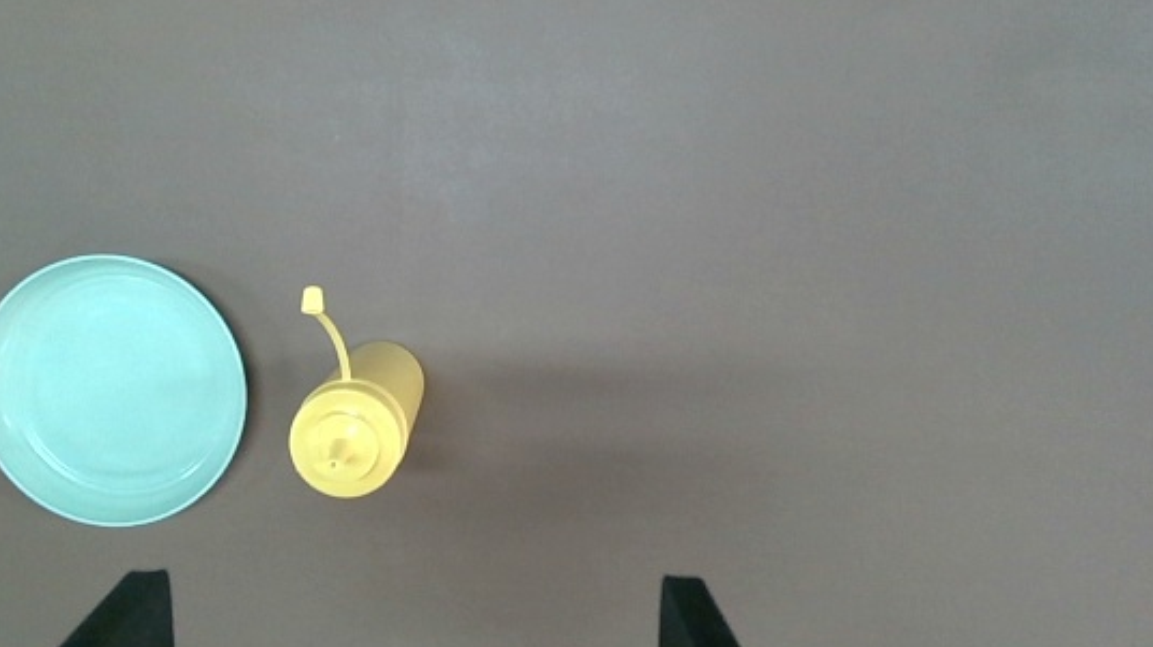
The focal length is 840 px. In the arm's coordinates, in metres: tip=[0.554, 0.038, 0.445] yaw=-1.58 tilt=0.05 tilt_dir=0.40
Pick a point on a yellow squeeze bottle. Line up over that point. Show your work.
Yellow squeeze bottle: at (351, 428)
Going straight down, the gripper lands at: (471, 333)
Gap right in the picture ≈ -0.059 m
Gap up in the picture ≈ -0.029 m
Picture right, in the arm's axes = (cos(yaw), sin(yaw)) = (cos(-1.58), sin(-1.58)) = (-0.009, -1.000)
Picture up, in the arm's axes = (-sin(yaw), cos(yaw)) = (1.000, -0.009)
Move = gap right × picture right + gap up × picture up = -0.059 × (-0.009, -1.000) + (-0.029) × (1.000, -0.009) = (-0.028, 0.059) m
Goal = tip + move = (0.554, 0.038) + (-0.028, 0.059) = (0.526, 0.097) m
Distance to move = √((-0.028)² + 0.059²) = 0.065 m
Lined up already (within 0.02 m)? 0.065 ≥ 0.02, so no
